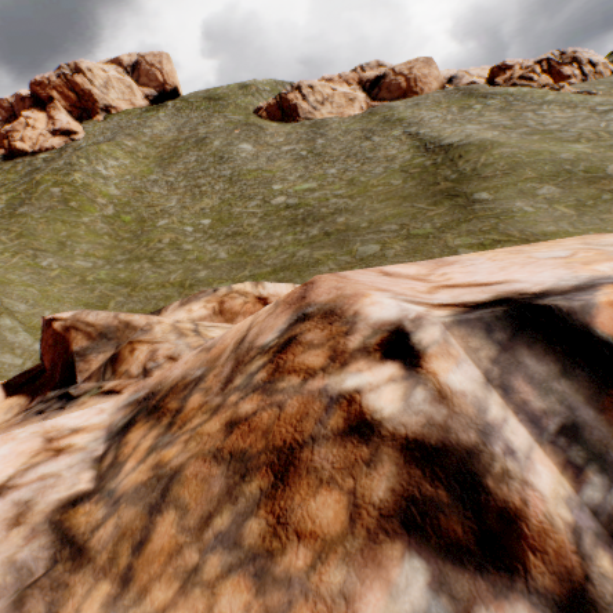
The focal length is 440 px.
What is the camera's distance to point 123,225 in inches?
1238

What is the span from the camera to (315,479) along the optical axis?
269 centimetres

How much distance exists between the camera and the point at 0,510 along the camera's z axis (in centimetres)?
345

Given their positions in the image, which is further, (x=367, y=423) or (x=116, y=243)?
(x=116, y=243)

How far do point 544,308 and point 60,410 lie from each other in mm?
10831

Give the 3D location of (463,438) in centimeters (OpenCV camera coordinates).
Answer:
(88, 74, 277)

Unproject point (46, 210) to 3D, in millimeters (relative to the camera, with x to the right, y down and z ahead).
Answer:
(-20095, -7419, 31309)

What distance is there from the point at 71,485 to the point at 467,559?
310 cm

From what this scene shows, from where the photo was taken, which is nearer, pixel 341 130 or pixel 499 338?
pixel 499 338

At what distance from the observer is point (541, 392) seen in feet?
10.1

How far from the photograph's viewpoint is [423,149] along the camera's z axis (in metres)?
33.1

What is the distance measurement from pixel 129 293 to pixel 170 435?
20.6 m

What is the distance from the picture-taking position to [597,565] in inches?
105

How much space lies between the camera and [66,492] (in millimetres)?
3653

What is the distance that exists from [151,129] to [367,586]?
67.7m

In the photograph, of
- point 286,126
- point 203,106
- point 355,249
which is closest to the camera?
point 355,249

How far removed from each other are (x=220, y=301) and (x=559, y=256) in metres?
11.5

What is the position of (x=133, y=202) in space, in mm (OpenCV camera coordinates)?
(-14664, -8857, 35073)

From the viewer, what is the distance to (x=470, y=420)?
2865 mm

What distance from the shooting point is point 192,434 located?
3496 mm

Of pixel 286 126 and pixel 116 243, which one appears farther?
pixel 286 126

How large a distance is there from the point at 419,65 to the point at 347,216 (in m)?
40.8

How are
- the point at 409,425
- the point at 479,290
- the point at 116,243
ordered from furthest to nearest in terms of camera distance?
the point at 116,243
the point at 479,290
the point at 409,425
